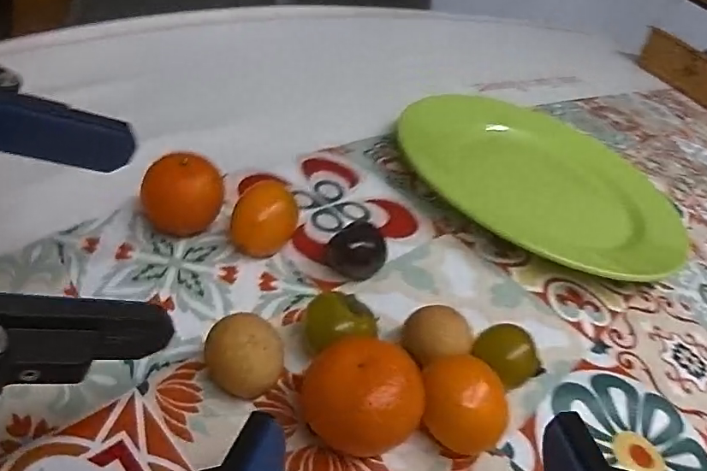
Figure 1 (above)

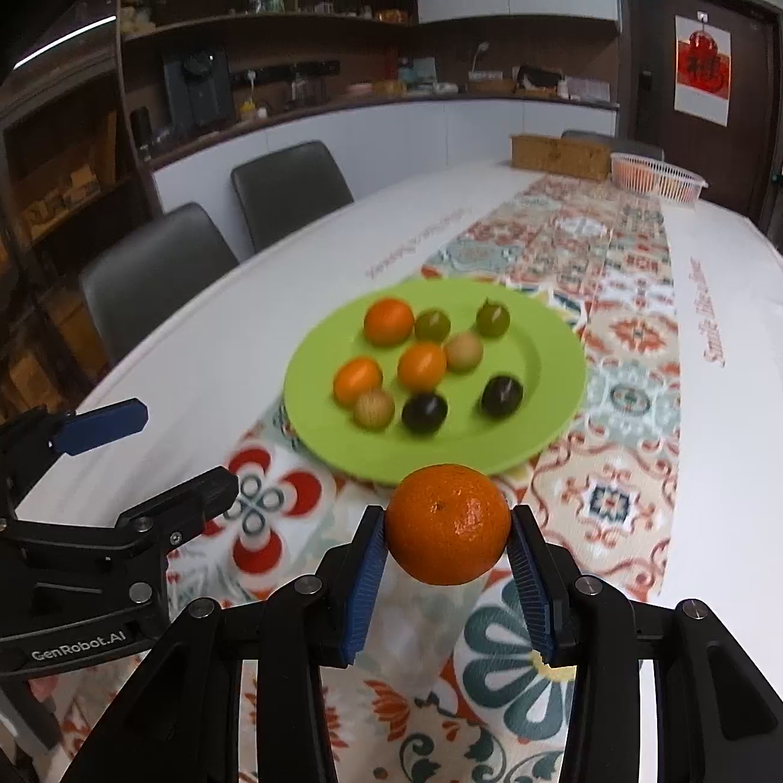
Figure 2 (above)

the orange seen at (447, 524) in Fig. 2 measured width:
3.8 cm
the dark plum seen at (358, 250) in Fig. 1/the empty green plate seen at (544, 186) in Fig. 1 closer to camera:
the dark plum
